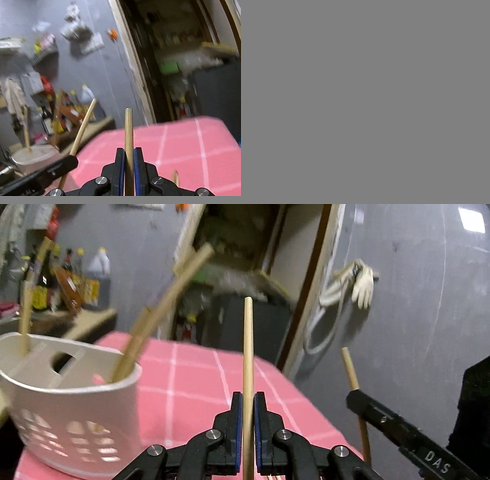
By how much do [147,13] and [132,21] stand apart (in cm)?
56.0

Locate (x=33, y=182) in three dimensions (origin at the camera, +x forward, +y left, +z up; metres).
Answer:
(0.096, 0.077, -0.071)

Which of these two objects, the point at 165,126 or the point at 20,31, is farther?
the point at 20,31

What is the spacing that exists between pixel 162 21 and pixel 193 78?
1.212 meters

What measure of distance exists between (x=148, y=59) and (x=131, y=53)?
75.5cm

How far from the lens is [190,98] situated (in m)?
1.573

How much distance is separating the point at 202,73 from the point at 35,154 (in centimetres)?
115.9

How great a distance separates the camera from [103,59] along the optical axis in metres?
0.912

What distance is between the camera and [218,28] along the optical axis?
128.6 cm

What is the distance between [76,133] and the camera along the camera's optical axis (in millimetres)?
694

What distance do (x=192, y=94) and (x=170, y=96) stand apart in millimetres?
473

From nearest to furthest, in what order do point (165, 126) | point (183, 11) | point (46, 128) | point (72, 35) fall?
1. point (165, 126)
2. point (72, 35)
3. point (46, 128)
4. point (183, 11)

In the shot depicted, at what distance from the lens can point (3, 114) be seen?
74.2 cm

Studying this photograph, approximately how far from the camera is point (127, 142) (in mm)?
122

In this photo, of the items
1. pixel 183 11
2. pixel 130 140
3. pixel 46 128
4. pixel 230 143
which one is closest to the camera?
pixel 130 140

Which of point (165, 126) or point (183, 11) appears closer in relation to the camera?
point (165, 126)

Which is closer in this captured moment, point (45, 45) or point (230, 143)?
point (230, 143)

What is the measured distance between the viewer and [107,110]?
97.7 centimetres

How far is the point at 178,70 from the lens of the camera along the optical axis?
182.9 centimetres

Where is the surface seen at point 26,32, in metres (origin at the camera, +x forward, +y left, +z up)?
(1.016, 0.828, 0.601)

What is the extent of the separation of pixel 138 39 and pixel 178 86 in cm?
86.7

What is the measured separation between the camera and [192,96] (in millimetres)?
1356

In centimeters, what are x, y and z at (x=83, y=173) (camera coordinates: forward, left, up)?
(34.4, 10.1, -19.9)
